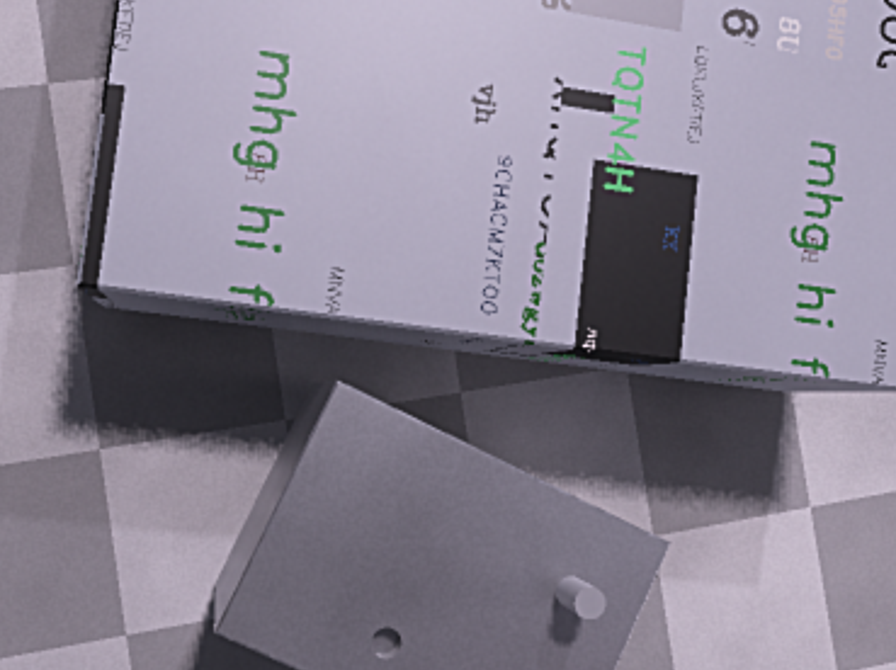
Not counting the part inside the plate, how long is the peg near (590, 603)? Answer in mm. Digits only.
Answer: 12
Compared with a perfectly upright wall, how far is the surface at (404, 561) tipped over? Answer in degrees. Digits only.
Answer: 90
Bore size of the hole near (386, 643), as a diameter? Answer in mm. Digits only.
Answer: 6
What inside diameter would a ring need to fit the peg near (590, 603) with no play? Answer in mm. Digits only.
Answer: 6
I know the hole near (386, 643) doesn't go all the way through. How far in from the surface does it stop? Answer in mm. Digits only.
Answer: 4
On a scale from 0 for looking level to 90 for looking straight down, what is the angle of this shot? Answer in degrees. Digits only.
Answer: 78
